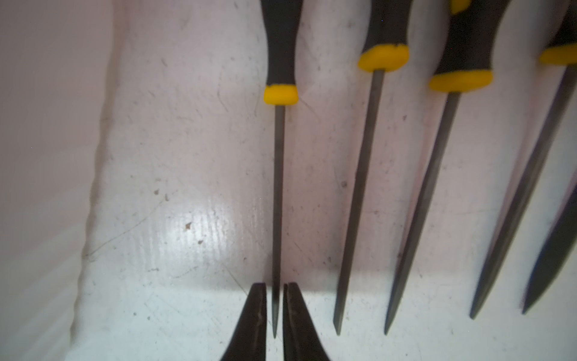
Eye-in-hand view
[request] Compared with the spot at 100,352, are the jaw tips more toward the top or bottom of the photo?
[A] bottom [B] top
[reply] B
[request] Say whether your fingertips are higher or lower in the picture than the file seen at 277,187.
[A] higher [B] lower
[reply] B
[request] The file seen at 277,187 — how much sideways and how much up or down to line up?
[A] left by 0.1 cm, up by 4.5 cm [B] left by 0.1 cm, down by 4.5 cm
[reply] A
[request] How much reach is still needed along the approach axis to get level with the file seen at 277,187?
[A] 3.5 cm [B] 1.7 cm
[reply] B
